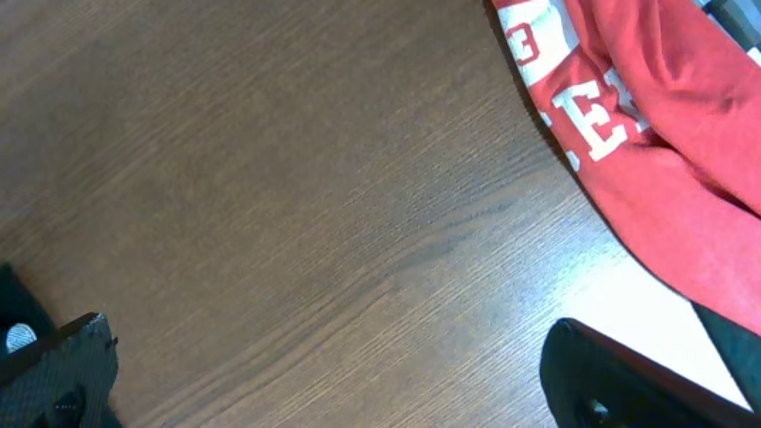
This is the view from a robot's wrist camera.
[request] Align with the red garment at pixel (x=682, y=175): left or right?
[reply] right
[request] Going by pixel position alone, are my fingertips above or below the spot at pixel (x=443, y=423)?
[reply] above
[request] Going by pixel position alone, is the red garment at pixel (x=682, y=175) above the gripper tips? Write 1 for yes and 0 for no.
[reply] 1
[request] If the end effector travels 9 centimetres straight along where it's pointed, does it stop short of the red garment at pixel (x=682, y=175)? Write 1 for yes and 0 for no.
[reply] 1
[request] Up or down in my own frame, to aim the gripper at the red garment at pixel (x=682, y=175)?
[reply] down
